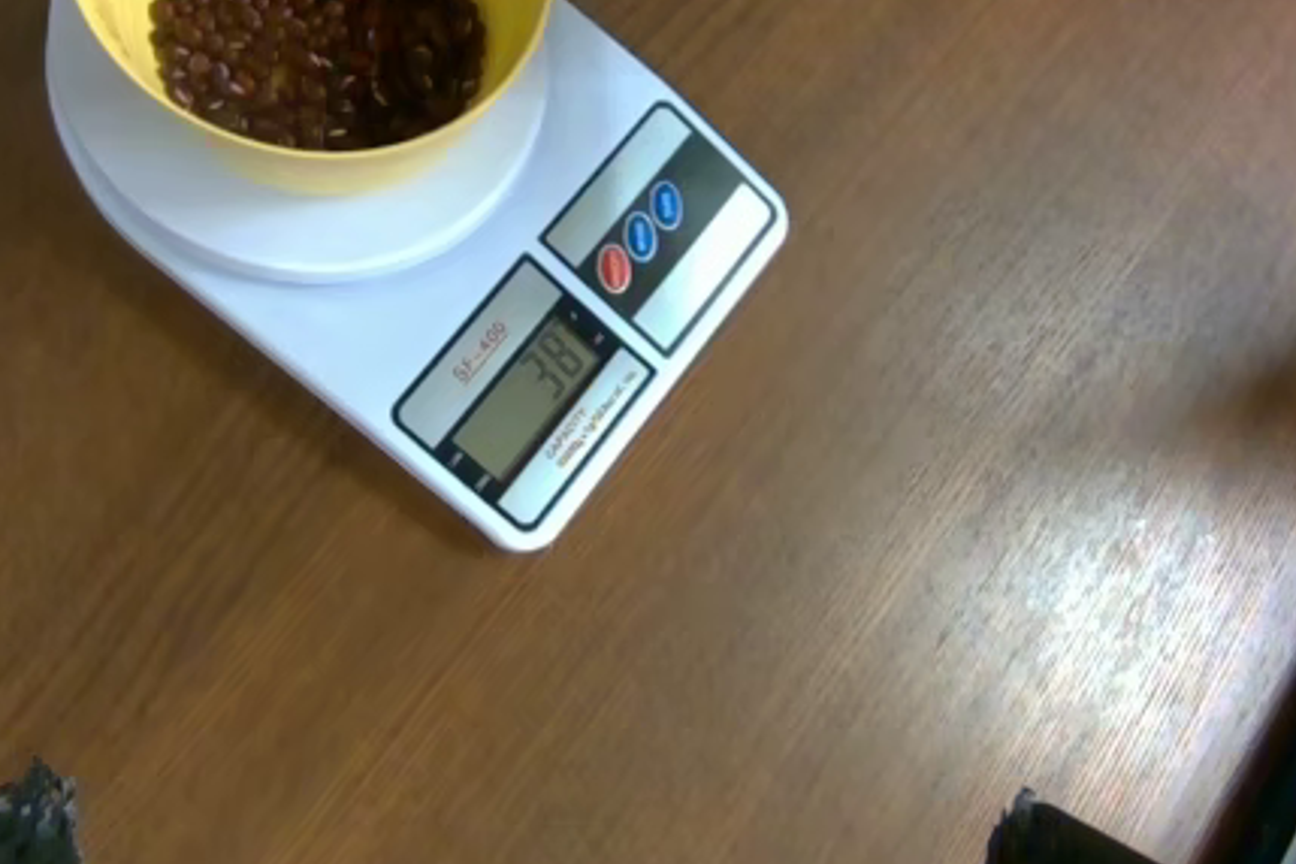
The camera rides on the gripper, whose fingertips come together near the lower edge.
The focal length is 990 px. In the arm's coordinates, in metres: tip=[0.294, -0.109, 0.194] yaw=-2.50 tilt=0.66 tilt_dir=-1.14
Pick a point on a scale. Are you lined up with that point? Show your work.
Scale: pixel (493, 300)
Spot straight below the gripper: (430, 735)
Gap right in the image ≈ 0.014 m
Gap up in the image ≈ 0.131 m
Image right, in the arm's axes = (cos(yaw), sin(yaw)) = (cos(-2.50), sin(-2.50)) = (-0.801, -0.598)
Image up, in the arm's axes = (-sin(yaw), cos(yaw)) = (0.598, -0.801)
Move = gap right * image right + gap up * image up = 0.014 * (-0.801, -0.598) + 0.131 * (0.598, -0.801) = (0.067, -0.113) m
Target = tip + move = (0.294, -0.109) + (0.067, -0.113) = (0.361, -0.222) m
Distance to move = sqrt(0.067^2 + (-0.113)^2) = 0.131 m
Lined up (within 0.02 m)? 0.131 >= 0.02, so no
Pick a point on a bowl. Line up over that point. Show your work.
Bowl: pixel (116, 1)
Spot straight below the gripper: (430, 735)
Gap right in the image ≈ -0.088 m
Gap up in the image ≈ 0.183 m
Image right, in the arm's axes = (cos(yaw), sin(yaw)) = (cos(-2.50), sin(-2.50)) = (-0.801, -0.598)
Image up, in the arm's axes = (-sin(yaw), cos(yaw)) = (0.598, -0.801)
Move = gap right * image right + gap up * image up = -0.088 * (-0.801, -0.598) + 0.183 * (0.598, -0.801) = (0.180, -0.094) m
Target = tip + move = (0.294, -0.109) + (0.180, -0.094) = (0.474, -0.203) m
Distance to move = sqrt(0.180^2 + (-0.094)^2) = 0.203 m
Lined up to begin with (within 0.02 m)? 0.203 >= 0.02, so no
